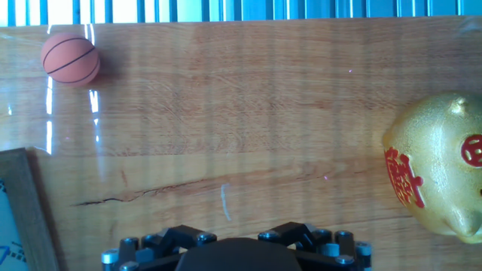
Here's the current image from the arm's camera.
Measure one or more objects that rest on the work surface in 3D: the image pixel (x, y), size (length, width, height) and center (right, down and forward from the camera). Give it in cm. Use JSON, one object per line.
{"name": "small orange basketball", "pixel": [69, 59], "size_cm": [5.3, 5.3, 5.9], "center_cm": [-18.7, -8.3, 39.4]}

